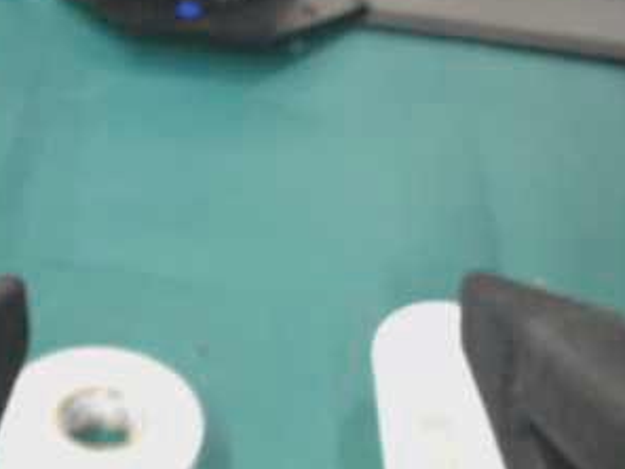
Going straight from the surface at [364, 186] to the surface at [58, 457] covers 247mm.
Going straight from the surface at [374, 81] to the surface at [275, 294] covers 198mm.
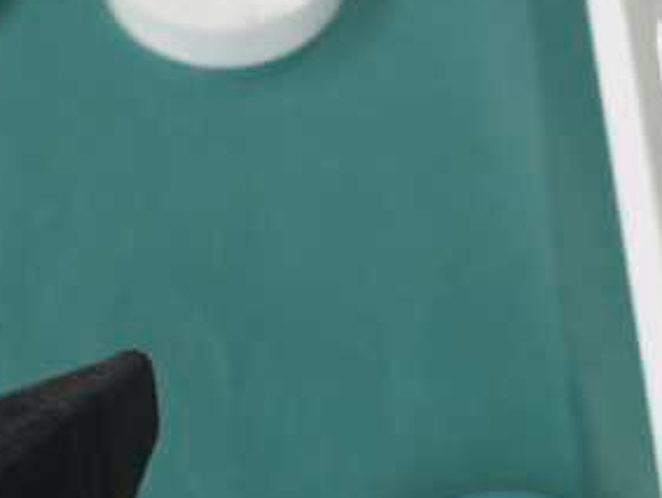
Going straight from the surface at [92, 234] to the surface at [550, 382] covers 133mm.
Going straight from the surface at [94, 438] to the surface at [611, 426] covers 277mm.
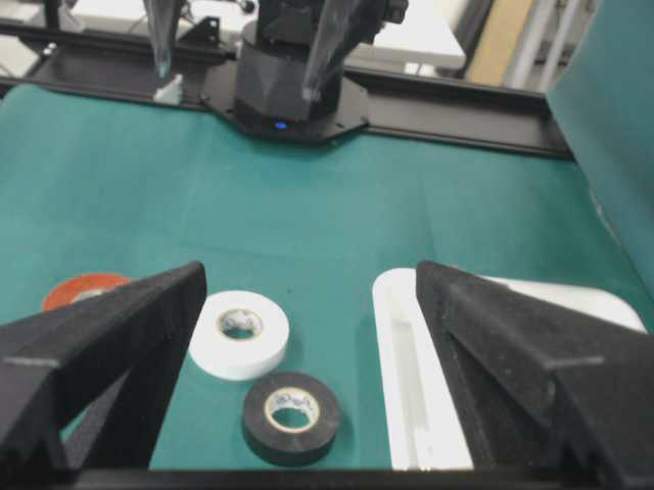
Going straight from the surface at [331, 240] to the surface at [618, 92] covers 320mm.
Going straight from the surface at [548, 260] to the surface at [389, 377] covers 259mm.
